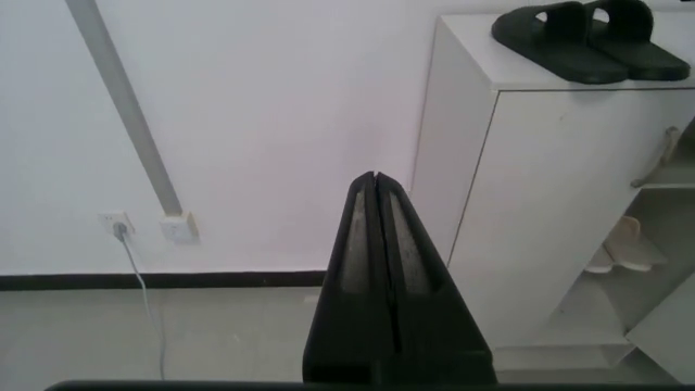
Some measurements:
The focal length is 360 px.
How far back from the lens is the floor located at (234, 337)?
[A] 463.6 centimetres [B] 254.8 centimetres [C] 77.0 centimetres [D] 140.1 centimetres
=> C
In this picture, how far from the camera is the surface at (242, 89)?
[A] 53.3 centimetres [B] 89.9 centimetres
=> A
How far is the curved handle located at (665, 154) from me, looking through this camera?
[A] 35.4 centimetres [B] 63.8 centimetres
=> A
